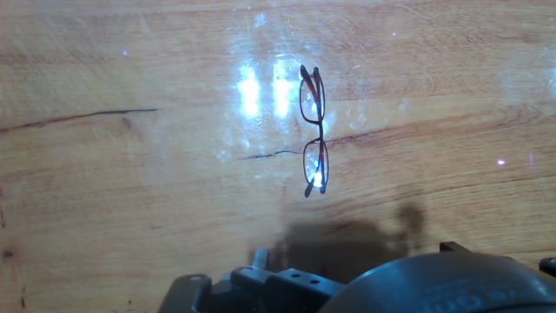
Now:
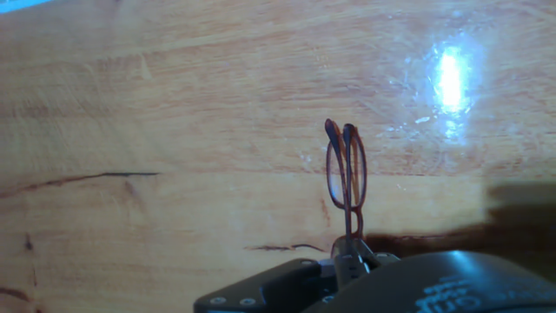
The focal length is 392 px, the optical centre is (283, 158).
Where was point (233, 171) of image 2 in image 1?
[227, 104]
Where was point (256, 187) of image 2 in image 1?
[246, 114]
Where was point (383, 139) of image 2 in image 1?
[334, 79]
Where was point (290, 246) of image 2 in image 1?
[273, 153]
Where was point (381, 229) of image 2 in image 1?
[333, 135]
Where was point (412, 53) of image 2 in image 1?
[349, 27]
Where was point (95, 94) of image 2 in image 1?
[88, 44]
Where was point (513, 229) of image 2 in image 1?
[404, 126]
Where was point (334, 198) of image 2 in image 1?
[305, 117]
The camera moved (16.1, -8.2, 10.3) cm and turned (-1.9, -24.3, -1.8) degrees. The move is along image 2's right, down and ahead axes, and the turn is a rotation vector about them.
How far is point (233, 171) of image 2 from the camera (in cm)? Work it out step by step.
In image 1: (227, 104)
Lens distortion: small
Without the rotation = (227, 104) rotated by (1.9, 24.3, 1.8) degrees = (399, 89)
Disparity in x = 399 - 233 = 166 px
Pixels from centre = 399 - 283 = 116 px
Depth = (focal length · move right - pixels from centre · move ahead) / disparity = (392 · 16.1 - 116 · 10.3) / 166 = (6311.2 - 1194.8) / 166 = 5116.4 / 166 = 30.8 cm
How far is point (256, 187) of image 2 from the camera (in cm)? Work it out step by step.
In image 1: (246, 114)
Lens distortion: small
Without the rotation = (246, 114) rotated by (1.9, 24.3, 1.8) degrees = (419, 99)
Disparity in x = 419 - 256 = 163 px
Pixels from centre = 419 - 283 = 136 px
Depth = (focal length · move right - pixels from centre · move ahead) / disparity = (392 · 16.1 - 136 · 10.3) / 163 = (6311.2 - 1400.8) / 163 = 4910.4 / 163 = 30.1 cm
